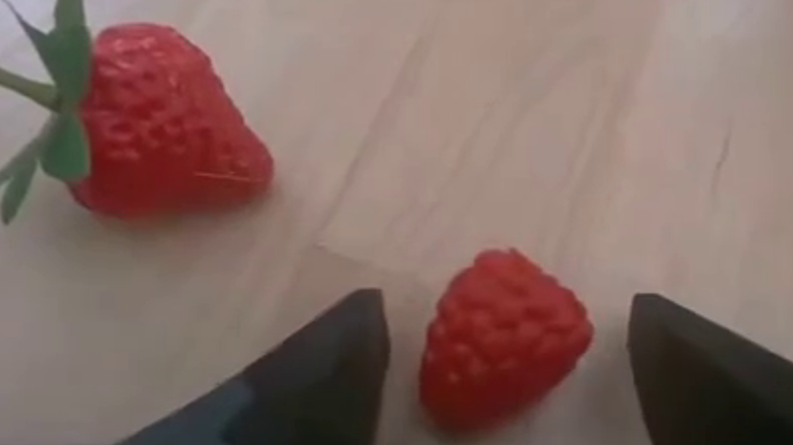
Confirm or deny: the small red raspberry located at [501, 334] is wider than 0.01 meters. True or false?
True.

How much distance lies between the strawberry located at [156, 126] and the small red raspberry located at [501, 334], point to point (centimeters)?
Around 6.4 centimeters, point to point.

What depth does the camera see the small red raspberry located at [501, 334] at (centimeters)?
Close to 9.6 centimeters.

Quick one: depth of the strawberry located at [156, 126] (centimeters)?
Depth: 10.4 centimeters.

